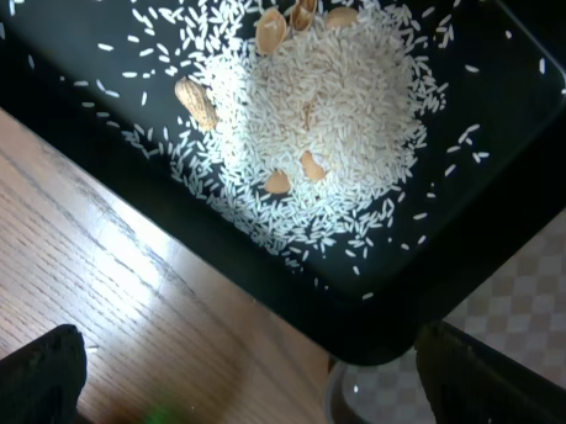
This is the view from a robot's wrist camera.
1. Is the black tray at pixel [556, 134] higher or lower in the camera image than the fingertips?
higher
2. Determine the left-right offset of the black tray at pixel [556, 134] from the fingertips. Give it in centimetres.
right by 15.4 centimetres
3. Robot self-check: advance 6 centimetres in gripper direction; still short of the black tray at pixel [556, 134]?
yes
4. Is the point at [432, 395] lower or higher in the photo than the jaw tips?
lower
